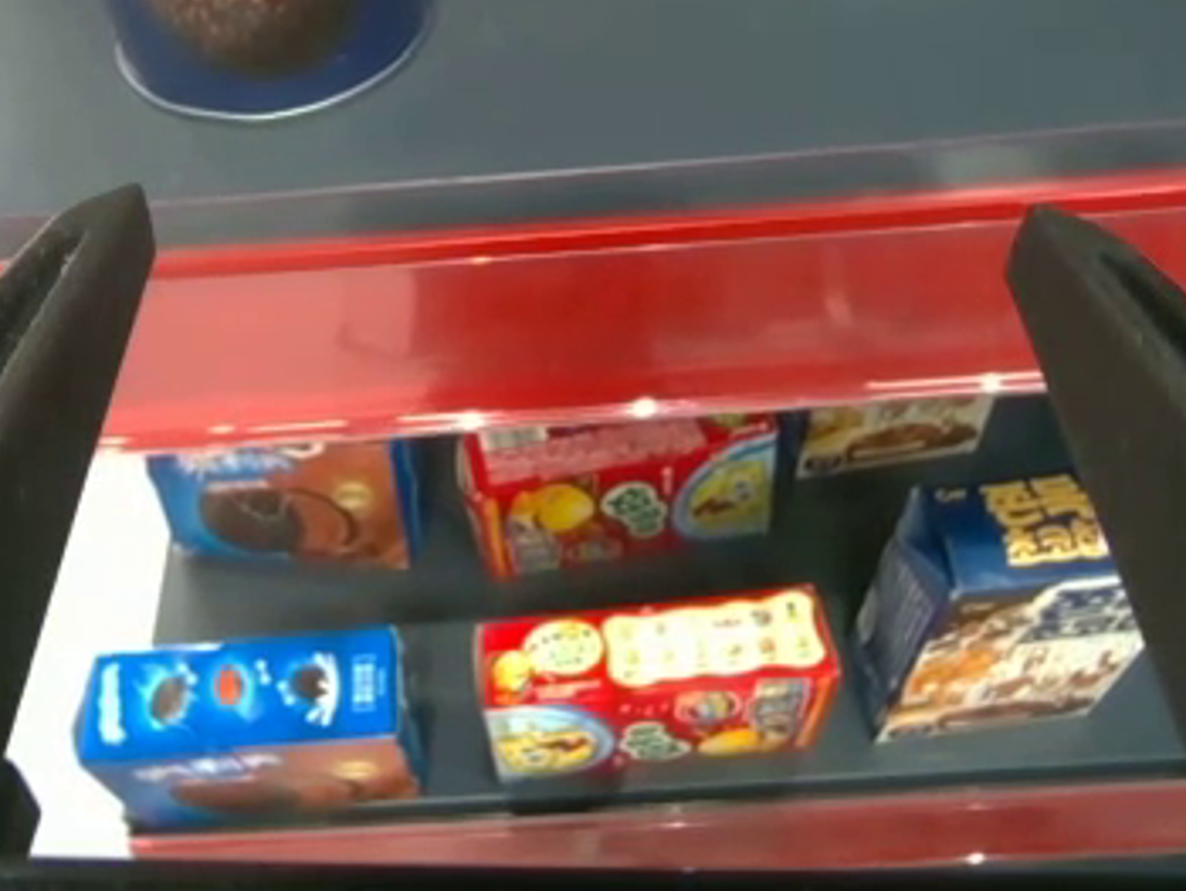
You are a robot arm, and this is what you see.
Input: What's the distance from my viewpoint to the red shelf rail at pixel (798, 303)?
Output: ~201 mm.
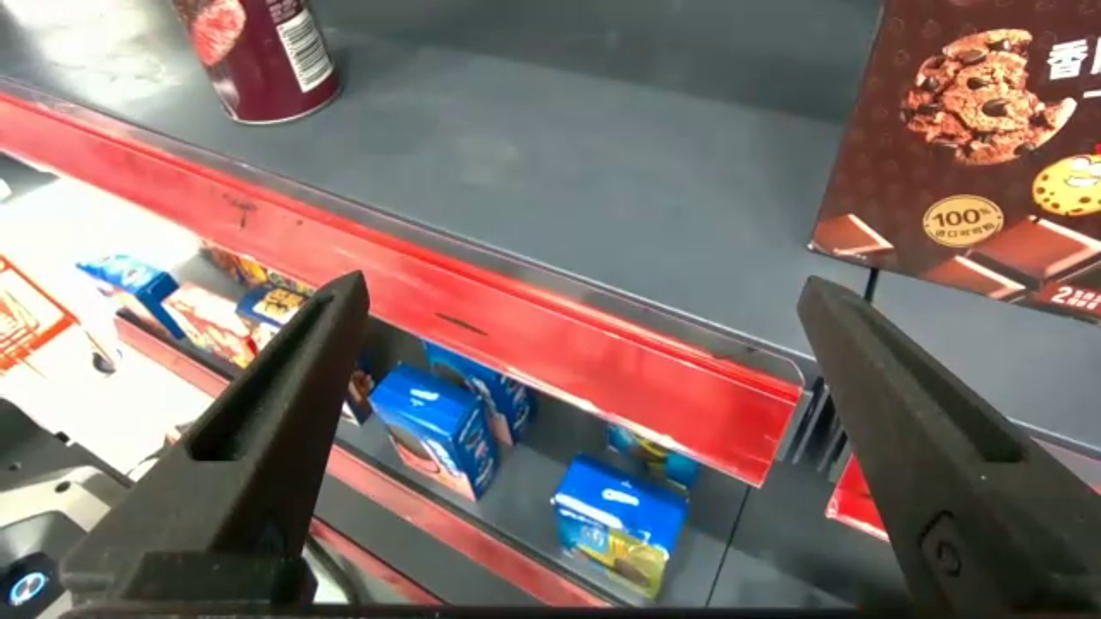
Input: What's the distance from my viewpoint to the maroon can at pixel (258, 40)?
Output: ~272 mm.
